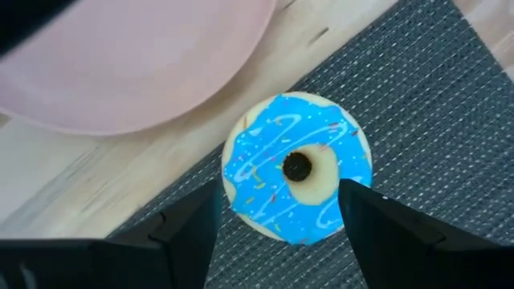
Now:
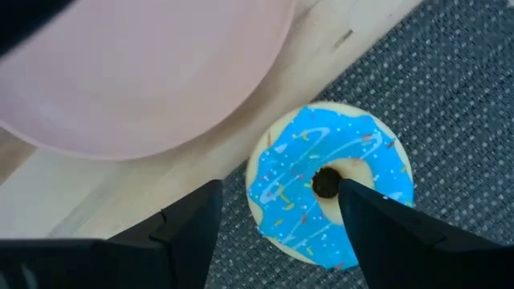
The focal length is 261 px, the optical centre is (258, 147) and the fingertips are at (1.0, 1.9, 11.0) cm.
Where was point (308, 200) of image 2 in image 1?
[278, 180]
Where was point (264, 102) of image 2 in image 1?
[242, 88]
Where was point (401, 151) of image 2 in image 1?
[364, 140]
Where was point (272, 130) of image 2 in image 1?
[249, 114]
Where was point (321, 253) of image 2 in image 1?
[288, 229]
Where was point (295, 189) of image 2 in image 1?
[266, 170]
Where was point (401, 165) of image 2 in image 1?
[363, 153]
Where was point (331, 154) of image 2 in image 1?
[301, 139]
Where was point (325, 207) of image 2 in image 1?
[293, 188]
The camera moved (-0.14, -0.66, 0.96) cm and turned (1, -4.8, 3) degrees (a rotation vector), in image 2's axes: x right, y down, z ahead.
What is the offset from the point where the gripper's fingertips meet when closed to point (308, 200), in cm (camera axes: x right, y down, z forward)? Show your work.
Same point in image 1: (278, 180)
Lens distortion: small
Corrected for the turn = (278, 180) rotated by (-1, 4.8, -3) degrees = (302, 183)
Shift in y = 183 - 200 = -17 px
Pixels from centre = 183 - 147 = 36 px
Depth = (focal length * move down - pixels from centre * move ahead) / shift = (261 * (-0.66) - 36 * 0.96) / (-17) = (-172.26 - 34.56) / (-17) = -206.82 / (-17) = 12.2 cm
Right of the camera = (x - centre x) * depth / focal length = (308 - 258) * 12.2 / 261 = 2.3 cm
Down from the camera = (y - centre y) * depth / focal length = (200 - 147) * 12.2 / 261 = 2.5 cm
From the fingertips = (right, down, depth) - fingertips = (2.3, 2.5, 12.2) - (1.0, 1.9, 11.0) = (1.3, 0.6, 1.2) cm
If I closed now, would that point be between the fingertips? maybe
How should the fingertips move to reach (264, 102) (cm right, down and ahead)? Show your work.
Same point in image 1: (242, 88)
Lens distortion: small
Corrected for the turn = (242, 88) rotated by (-1, 4.8, -3) degrees = (261, 93)
Shift in y = 93 - 102 = -9 px, too small to triangulate
Depth by eye ~ 15.2 cm
Right of the camera = (x - centre x) * depth / focal length = (264 - 258) * 15.2 / 261 = 0.3 cm
Down from the camera = (y - centre y) * depth / focal length = (102 - 147) * 15.2 / 261 = -2.6 cm
From the fingertips = (right, down, depth) - fingertips = (0.3, -2.6, 15.2) - (1.0, 1.9, 11.0) = (-0.7, -4.5, 4.2) cm
If I closed now, would that point be between the fingertips? no
